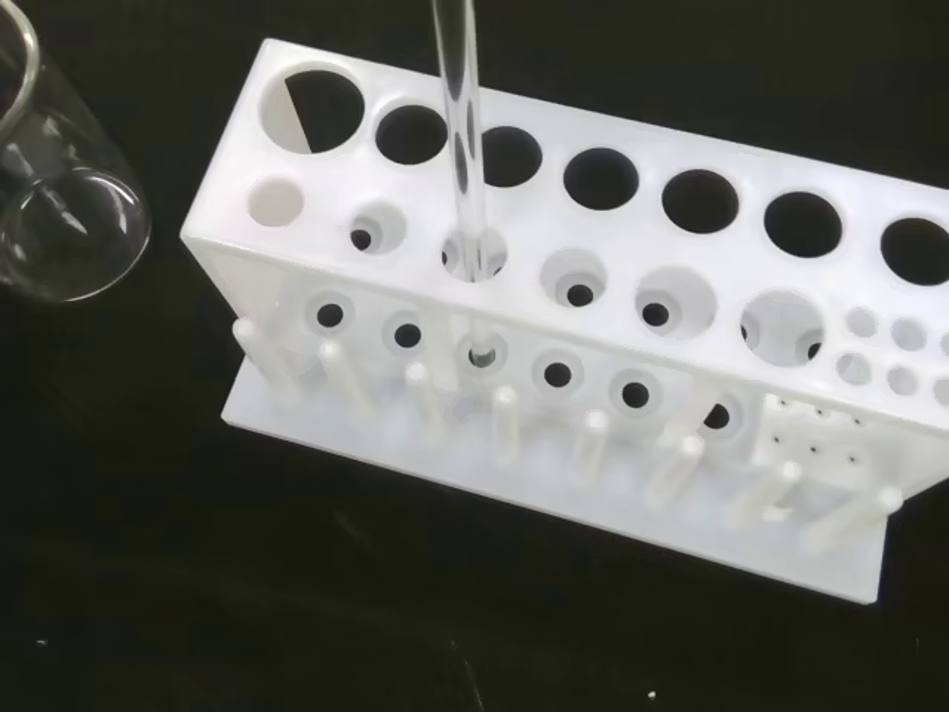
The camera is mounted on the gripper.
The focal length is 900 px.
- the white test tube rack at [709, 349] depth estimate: 238 mm
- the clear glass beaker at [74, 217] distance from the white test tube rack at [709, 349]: 218 mm
